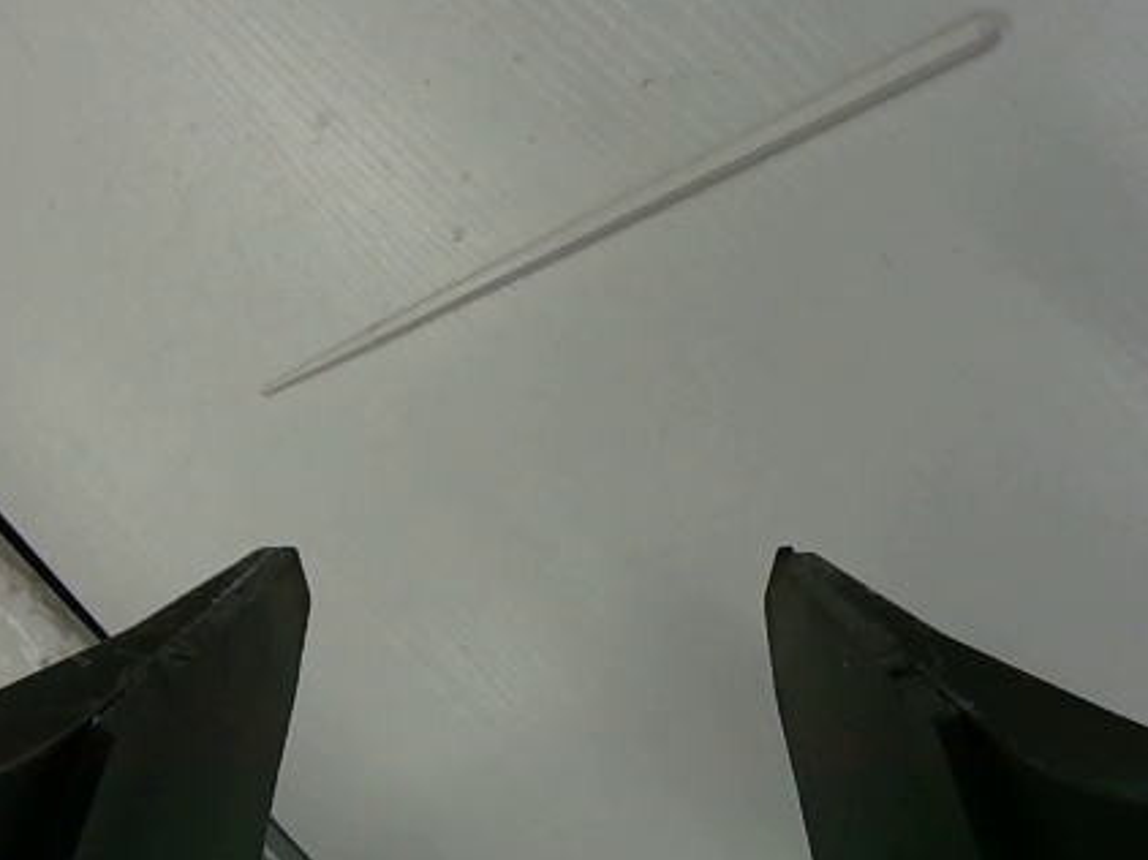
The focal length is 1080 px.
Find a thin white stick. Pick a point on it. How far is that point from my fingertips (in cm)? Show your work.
Where the fingertips would meet: pixel (529, 573), depth ≈ 14.9 cm
Thin white stick: pixel (977, 34), depth ≈ 24.0 cm
Forward = object depth - fingertip depth = 24.0 - 14.9 = 9.1 cm
Right of the fingertips ≈ 10.1 cm
Down from the fingertips ≈ -10.8 cm
Straight-line distance = √(forward² + right² + down²) = √(9.1² + 10.1² + (-10.8)²) = 17.4 cm
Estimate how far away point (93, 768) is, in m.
0.082
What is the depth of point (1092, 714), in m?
0.085
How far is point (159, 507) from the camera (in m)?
0.379
